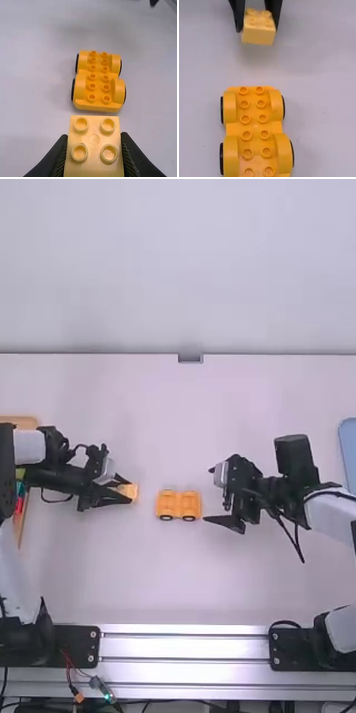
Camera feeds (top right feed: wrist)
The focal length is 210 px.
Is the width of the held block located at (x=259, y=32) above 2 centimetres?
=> yep
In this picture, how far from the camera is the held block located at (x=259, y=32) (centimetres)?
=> 21.0 centimetres
